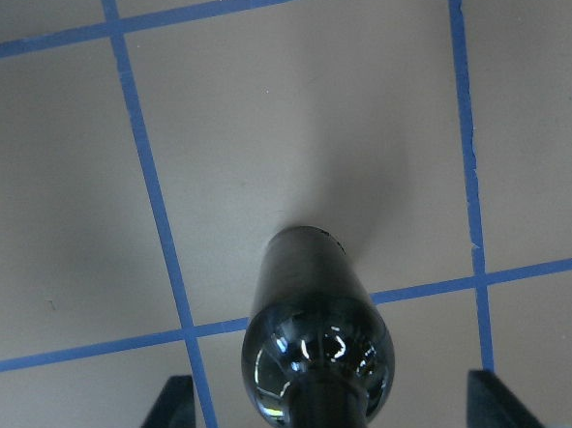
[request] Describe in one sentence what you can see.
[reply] A shiny, dark, bottle-like object is seen from close up against a grey surface with a grid of blue lines, with dark blurry gripper tips at the bottom corners.
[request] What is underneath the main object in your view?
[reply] A grey surface marked with blue lines is underneath it.
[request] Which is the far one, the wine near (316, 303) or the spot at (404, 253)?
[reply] The spot at (404, 253).
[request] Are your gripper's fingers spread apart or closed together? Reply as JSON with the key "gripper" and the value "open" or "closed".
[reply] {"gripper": "open"}
